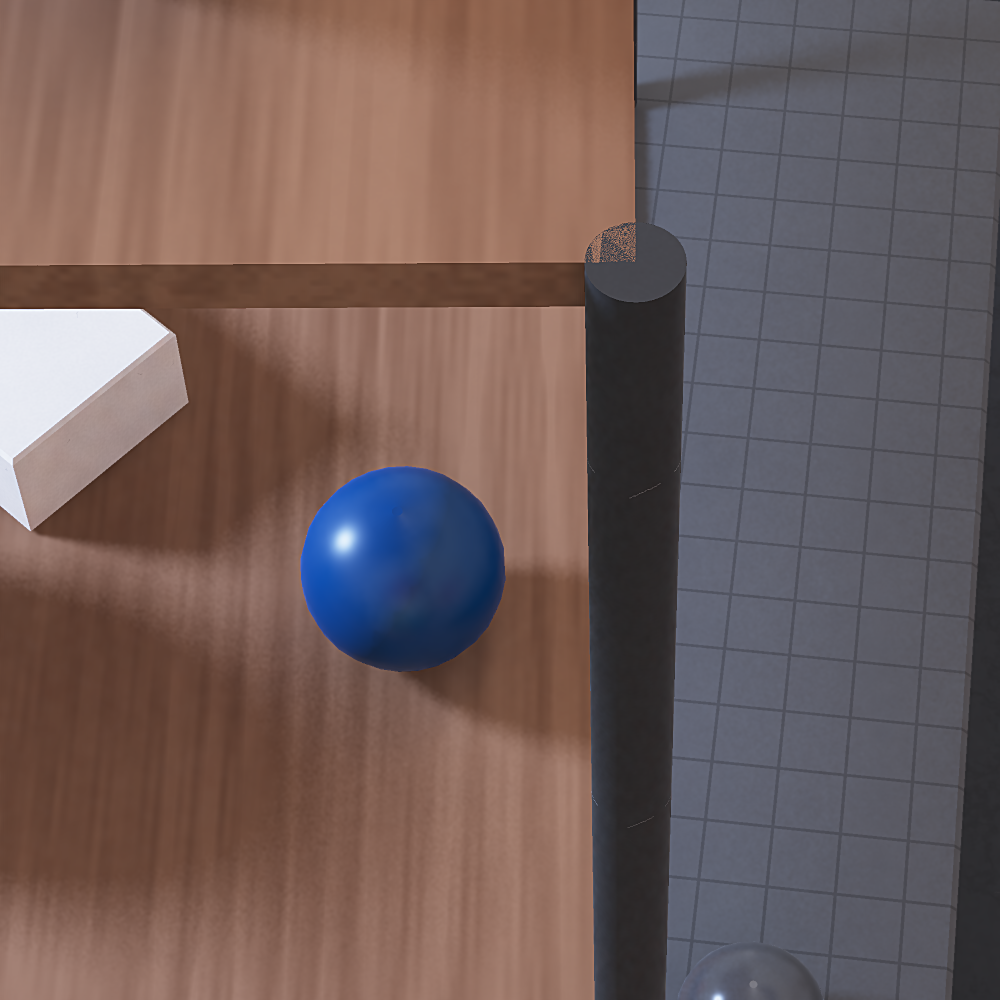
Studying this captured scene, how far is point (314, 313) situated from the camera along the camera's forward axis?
0.72 m

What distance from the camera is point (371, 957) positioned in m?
0.63

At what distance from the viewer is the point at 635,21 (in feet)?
3.55

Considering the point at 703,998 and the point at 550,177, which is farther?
the point at 703,998

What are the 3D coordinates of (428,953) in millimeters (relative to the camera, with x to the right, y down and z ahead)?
(-14, 91, 631)

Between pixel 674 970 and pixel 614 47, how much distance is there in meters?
0.55

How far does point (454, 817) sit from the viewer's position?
2.128 feet

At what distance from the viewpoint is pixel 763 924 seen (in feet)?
3.07

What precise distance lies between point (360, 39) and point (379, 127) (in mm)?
16

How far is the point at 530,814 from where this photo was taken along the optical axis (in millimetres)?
649

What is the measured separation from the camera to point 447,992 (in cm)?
62.7

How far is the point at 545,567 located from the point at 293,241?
0.29 m

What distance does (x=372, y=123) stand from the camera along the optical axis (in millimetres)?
407

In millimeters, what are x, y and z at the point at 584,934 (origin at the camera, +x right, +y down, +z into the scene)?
(17, 87, 633)

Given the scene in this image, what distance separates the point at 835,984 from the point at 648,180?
312mm

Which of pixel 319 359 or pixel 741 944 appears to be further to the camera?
pixel 741 944

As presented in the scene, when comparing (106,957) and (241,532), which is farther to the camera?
(241,532)
